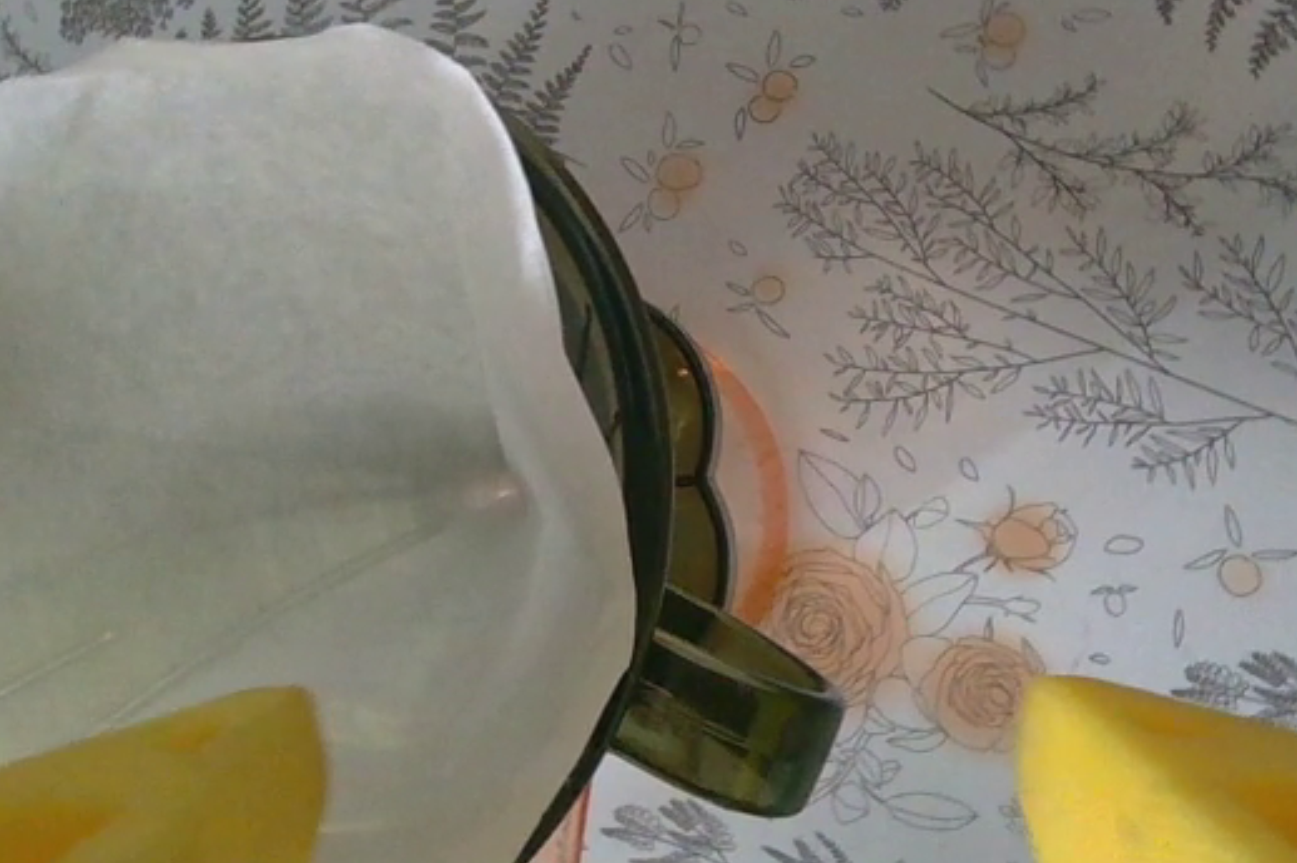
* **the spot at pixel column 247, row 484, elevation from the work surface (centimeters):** 16.5
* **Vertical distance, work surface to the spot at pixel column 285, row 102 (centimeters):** 17.6
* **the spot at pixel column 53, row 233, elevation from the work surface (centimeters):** 16.9
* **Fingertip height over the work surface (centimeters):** 16.2
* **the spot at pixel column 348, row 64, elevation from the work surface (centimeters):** 17.7
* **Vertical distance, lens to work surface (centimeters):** 25.8
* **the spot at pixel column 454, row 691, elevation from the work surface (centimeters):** 17.0
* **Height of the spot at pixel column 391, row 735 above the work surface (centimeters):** 16.9
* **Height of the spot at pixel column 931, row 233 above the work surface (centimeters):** 0.0
